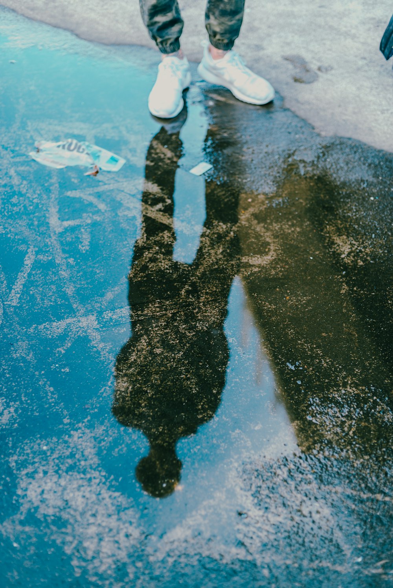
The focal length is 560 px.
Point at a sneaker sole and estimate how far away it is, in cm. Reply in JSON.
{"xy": [230, 87], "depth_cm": 191.0}
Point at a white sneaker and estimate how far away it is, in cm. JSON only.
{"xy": [235, 77], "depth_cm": 186.9}
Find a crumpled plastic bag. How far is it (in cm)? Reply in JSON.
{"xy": [76, 156], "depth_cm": 166.3}
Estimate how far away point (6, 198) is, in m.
1.53
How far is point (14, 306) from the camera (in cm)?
130.9
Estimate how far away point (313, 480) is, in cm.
108.8
